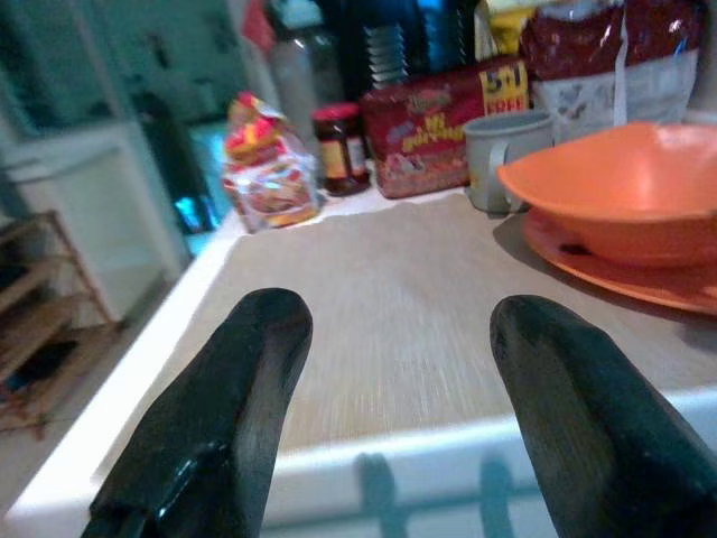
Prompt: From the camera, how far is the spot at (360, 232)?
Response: 46.6 centimetres.

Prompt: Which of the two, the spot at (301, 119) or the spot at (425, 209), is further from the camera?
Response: The spot at (301, 119).

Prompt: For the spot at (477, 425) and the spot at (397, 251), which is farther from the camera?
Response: The spot at (397, 251).

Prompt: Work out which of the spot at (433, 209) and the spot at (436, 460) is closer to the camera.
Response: The spot at (436, 460).

